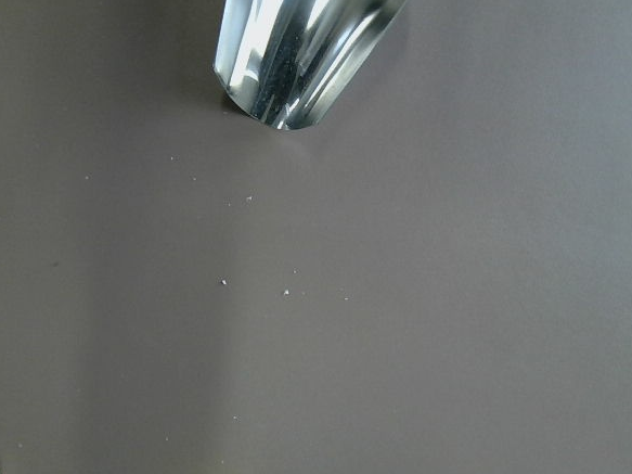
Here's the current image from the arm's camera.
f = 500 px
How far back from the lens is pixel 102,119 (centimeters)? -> ~31.2 cm
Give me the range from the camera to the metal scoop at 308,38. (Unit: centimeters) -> ~28.7 cm
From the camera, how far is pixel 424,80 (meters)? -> ~0.309 m
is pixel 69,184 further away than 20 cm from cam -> yes
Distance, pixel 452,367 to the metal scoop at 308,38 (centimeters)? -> ~22.1 cm
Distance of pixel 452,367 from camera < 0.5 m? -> yes
